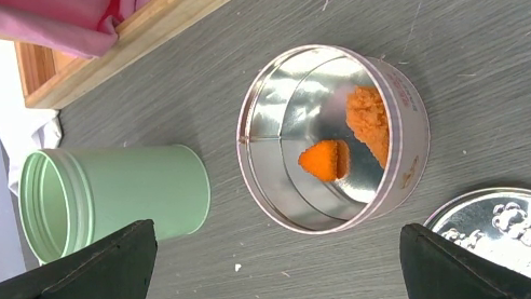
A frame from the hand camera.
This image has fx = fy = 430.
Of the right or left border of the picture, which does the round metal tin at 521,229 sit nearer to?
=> Right
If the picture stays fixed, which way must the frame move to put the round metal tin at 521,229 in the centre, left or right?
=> Right
